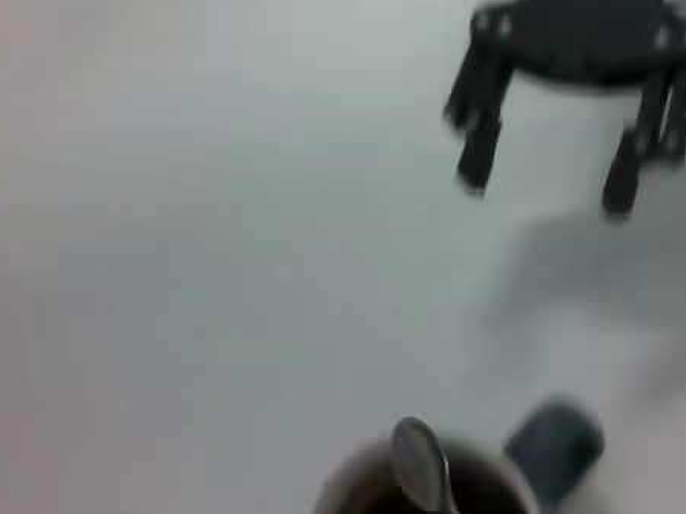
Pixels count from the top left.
<question>Find which of the spot at pixel <653, 487> and the spot at pixel <534, 157> lies farther from the camera. Answer in a sentence.</question>
<answer>The spot at pixel <534, 157>, it's more distant.</answer>
<question>distance between the spot at pixel <149, 289> and the spot at pixel <134, 408> (centimetres)? Answer in a sentence.</question>
<answer>It comes to 6.7 cm.</answer>
<question>What is the depth value of the spot at pixel <149, 289> (centimetres)? Tell me briefly.</question>
<answer>49.7 cm from the camera.</answer>
<question>What's the distance to the spot at pixel <438, 103> from the camera position (centimetres)? Answer in a sentence.</question>
<answer>Its depth is about 50.9 cm.</answer>
<question>Let me check the distance from the spot at pixel <63, 278> to the spot at pixel <438, 103>. I need it in centimetres. Tell me briefly.</question>
<answer>About 22.9 cm apart.</answer>
